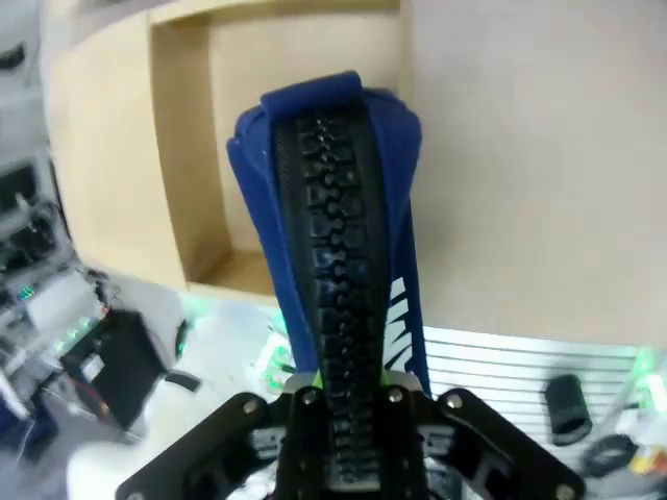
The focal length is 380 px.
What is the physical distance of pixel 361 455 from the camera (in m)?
0.100

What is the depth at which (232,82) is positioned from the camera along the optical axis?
31.1 cm

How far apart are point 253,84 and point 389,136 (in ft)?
0.835

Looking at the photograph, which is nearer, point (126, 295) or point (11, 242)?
point (11, 242)

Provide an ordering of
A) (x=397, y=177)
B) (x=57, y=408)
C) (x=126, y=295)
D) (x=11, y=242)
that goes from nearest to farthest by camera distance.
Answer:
(x=397, y=177) → (x=11, y=242) → (x=126, y=295) → (x=57, y=408)

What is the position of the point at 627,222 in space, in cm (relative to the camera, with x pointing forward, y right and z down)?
(27.5, 27.6, -3.2)

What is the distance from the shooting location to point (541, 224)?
302 mm

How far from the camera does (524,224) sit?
30.7cm

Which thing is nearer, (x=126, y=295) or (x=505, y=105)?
(x=505, y=105)

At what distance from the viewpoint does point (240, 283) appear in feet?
1.058

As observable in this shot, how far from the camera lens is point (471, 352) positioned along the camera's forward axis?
55.1cm

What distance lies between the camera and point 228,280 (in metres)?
0.329

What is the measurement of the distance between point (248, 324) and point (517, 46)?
51.9 cm

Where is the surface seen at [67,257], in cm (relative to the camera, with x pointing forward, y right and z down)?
(168.3, -144.9, 0.9)

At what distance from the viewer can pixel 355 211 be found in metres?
0.094

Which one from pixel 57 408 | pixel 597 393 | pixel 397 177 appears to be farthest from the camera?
pixel 57 408

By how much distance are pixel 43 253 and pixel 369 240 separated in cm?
209.1

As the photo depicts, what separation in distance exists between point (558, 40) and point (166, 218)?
1.174 feet

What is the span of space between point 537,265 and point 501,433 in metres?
0.276

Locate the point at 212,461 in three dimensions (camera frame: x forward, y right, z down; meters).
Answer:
(0.086, -0.032, 0.055)

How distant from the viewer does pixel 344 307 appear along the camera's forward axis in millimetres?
96

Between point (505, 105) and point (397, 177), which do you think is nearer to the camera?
point (397, 177)

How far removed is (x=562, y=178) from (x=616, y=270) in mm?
117
